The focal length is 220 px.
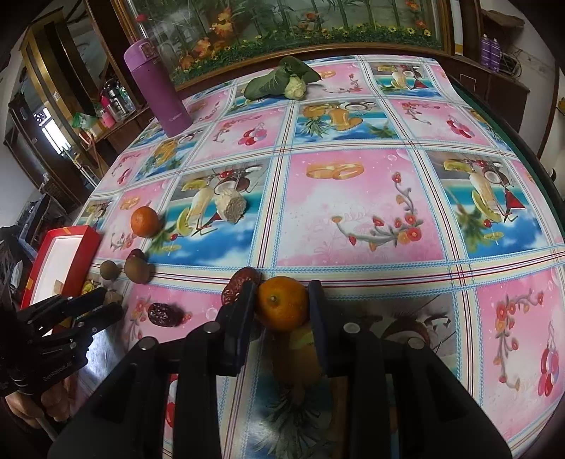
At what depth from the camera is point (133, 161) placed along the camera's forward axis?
14.91 inches

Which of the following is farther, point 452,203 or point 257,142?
point 257,142

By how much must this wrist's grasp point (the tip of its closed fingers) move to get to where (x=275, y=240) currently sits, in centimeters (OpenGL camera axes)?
(-0.5, 3.1, -3.7)

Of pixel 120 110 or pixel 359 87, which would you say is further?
pixel 120 110

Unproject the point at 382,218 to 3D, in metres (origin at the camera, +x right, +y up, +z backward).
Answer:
(0.078, 0.011, -0.153)

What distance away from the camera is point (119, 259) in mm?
208

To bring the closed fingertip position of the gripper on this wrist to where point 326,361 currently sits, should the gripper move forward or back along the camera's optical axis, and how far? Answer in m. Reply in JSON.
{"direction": "back", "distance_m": 0.063}

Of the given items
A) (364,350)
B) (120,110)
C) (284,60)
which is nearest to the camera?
(364,350)

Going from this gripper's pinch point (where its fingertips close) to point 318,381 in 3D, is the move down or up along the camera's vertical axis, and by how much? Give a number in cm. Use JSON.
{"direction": "down", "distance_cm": 4.8}

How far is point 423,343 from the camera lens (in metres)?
0.063

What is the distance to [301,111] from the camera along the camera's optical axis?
0.949 ft

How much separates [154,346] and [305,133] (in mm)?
255

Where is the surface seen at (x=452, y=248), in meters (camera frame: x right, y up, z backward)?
(0.126, -0.011, -0.121)

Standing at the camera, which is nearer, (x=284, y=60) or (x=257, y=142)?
(x=257, y=142)

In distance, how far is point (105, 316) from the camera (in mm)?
136

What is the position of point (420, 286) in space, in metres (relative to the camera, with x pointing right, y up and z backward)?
(0.090, -0.035, -0.116)

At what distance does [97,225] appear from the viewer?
10.98 inches

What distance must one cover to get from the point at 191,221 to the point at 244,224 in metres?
0.061

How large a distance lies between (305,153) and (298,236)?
0.345 ft

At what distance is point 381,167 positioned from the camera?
0.183m

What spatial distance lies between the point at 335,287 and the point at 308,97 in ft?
1.060

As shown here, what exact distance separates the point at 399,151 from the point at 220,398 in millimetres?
263

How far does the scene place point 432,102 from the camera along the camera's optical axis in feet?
0.799

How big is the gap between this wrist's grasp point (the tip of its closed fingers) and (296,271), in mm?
23

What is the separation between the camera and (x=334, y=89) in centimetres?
32.1

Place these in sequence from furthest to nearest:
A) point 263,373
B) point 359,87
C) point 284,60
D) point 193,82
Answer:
point 193,82, point 359,87, point 284,60, point 263,373

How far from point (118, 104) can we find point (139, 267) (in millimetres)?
1896
